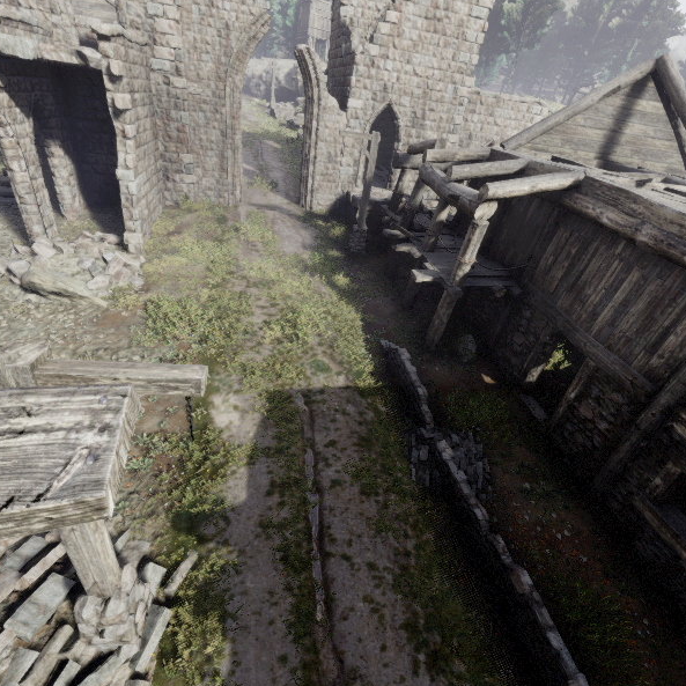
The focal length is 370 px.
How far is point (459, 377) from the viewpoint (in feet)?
36.0

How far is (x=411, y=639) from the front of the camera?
5701mm

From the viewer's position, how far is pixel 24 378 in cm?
282

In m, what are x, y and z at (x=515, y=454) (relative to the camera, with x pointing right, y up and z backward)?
(4.18, -2.68, -9.05)

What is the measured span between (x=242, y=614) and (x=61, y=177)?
54.7 ft

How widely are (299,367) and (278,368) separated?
2.03 ft

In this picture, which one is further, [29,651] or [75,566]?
[29,651]

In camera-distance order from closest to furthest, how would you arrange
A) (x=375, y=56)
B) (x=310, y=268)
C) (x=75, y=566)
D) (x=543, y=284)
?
(x=75, y=566)
(x=543, y=284)
(x=310, y=268)
(x=375, y=56)

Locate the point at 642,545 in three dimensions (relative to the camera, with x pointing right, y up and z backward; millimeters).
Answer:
(5770, -3892, -7235)

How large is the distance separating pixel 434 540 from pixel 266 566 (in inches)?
122

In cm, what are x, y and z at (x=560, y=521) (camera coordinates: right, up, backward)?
(452, -369, -779)

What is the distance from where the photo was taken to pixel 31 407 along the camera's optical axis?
1173mm

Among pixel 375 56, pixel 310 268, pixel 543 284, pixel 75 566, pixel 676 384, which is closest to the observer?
pixel 75 566

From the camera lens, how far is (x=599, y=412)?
821 cm

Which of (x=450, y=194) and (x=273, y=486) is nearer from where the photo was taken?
(x=273, y=486)

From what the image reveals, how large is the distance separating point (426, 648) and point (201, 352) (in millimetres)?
8083

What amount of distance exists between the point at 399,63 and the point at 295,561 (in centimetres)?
1983

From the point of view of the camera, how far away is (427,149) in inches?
482

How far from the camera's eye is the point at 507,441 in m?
9.06

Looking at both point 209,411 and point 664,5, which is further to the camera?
point 664,5

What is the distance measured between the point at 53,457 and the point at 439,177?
1234 centimetres

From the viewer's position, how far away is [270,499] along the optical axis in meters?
7.11

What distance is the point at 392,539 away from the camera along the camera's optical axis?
22.4 ft
